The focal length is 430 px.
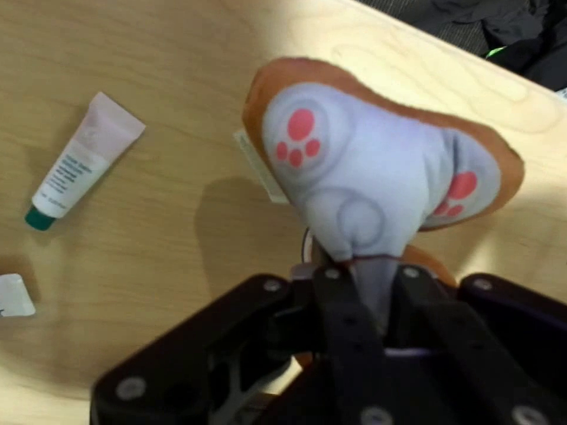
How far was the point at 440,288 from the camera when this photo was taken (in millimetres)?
122

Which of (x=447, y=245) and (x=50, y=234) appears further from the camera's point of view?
(x=447, y=245)

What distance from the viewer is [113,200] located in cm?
21.3

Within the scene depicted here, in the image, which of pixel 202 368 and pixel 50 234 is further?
pixel 50 234

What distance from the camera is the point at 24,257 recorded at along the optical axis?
217 millimetres

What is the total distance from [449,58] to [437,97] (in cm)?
1.9

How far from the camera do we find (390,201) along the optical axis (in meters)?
0.136

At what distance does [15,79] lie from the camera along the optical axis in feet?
0.594

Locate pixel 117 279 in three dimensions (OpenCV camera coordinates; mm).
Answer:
(-90, 37, 233)

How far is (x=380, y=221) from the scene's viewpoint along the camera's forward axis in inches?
5.37

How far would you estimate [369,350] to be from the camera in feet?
0.291

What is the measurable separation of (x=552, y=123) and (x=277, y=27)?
160mm

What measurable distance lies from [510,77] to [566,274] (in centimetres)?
14.8

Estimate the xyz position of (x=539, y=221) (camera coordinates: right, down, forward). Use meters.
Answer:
(0.156, 0.005, 0.270)

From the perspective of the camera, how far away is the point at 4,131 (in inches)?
7.44

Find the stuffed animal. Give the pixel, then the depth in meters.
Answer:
(351, 154), 0.134 meters

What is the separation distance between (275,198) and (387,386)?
0.505 feet

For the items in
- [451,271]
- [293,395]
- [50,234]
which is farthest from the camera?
[451,271]
